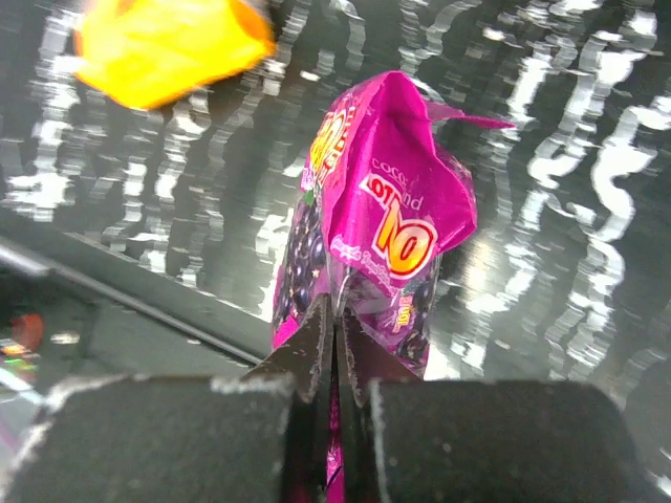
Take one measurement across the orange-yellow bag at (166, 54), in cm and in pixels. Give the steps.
True size ≈ 14.4 cm
Edge pixels: (78, 54), (269, 54)
Size in pixels = 269 − 78 = 191 px
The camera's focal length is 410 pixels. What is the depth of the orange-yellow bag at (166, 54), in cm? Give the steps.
Depth = focal length × true size / size in pixels = 410 × 14.4 / 191 = 30.9 cm
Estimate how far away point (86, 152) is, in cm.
37.8
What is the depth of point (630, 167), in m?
0.266
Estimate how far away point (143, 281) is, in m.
0.368
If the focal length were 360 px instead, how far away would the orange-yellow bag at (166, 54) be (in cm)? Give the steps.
Depth = focal length × true size / size in pixels = 360 × 14.4 / 191 = 27.1 cm
